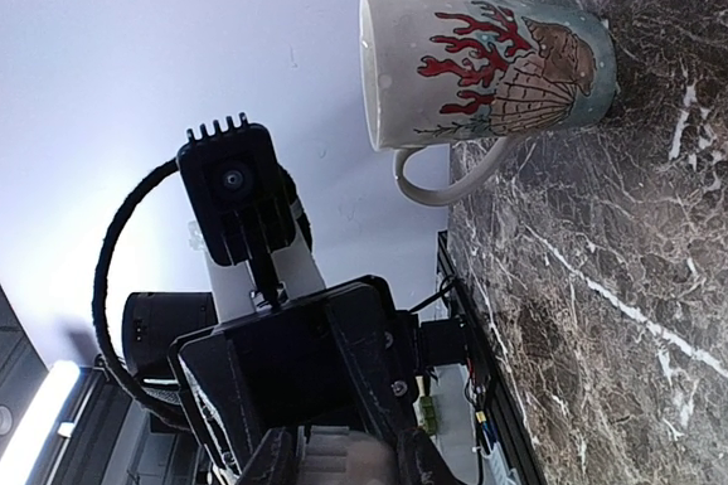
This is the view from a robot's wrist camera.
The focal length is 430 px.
Question: Relative to my fingertips, how far to the side is the painted white mug at column 461, row 68?
A) right by 5.5 cm
B) left by 5.5 cm
Answer: A)

Question: In the direction the gripper is pointing, how far off is the painted white mug at column 461, row 68?
A) 30.7 cm
B) 14.2 cm
Answer: B)

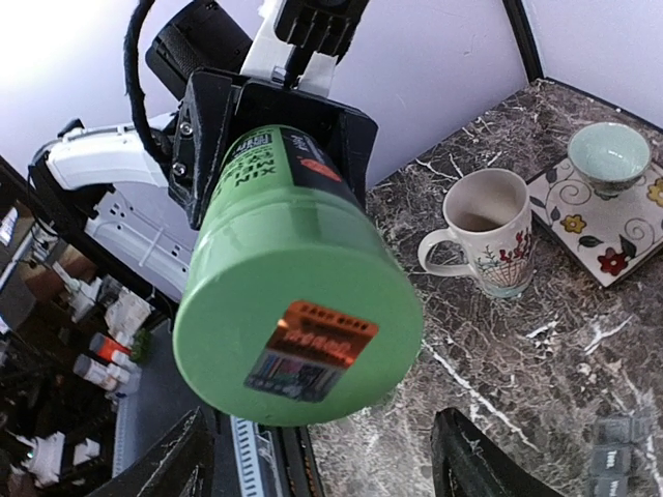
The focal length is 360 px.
Question: Relative to my fingertips, how far to the side is the square flowered plate at column 611, row 235?
A) left by 35.9 cm
B) right by 35.9 cm
Answer: B)

Question: In the direction the gripper is pointing, how far off is the square flowered plate at column 611, row 235?
A) 25.3 cm
B) 51.3 cm
Answer: A)

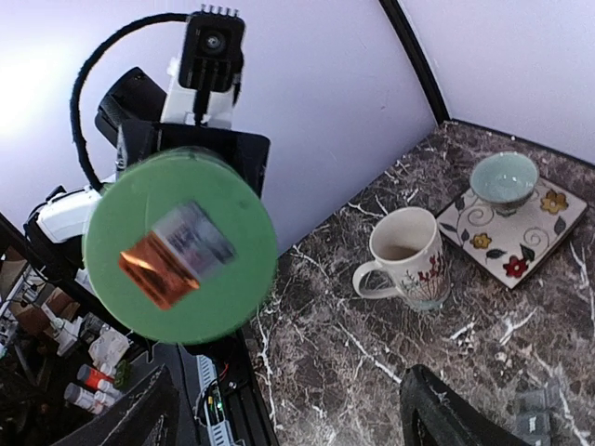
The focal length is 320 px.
Question: Relative to my fingertips, how far to the side is the white mug at column 405, row 242?
A) left by 16.2 cm
B) right by 16.2 cm
Answer: B)

Question: In the direction the gripper is pointing, how far off is the white mug at column 405, row 242?
A) 31.1 cm
B) 16.0 cm
Answer: A)

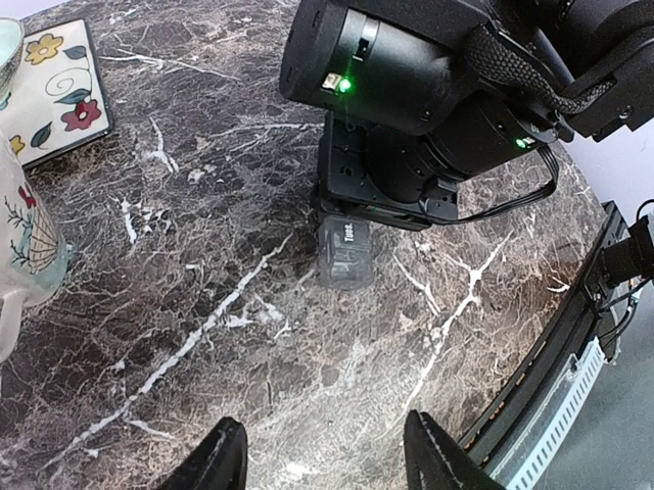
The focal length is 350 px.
Question: Relative to my fingertips, how far to the side is the white patterned mug at column 33, row 245?
A) right by 17.4 cm
B) left by 17.4 cm
Answer: B)

Question: In the direction the gripper is pointing, how far off is the white patterned mug at column 33, row 245?
A) 4.4 cm
B) 8.5 cm
Answer: B)

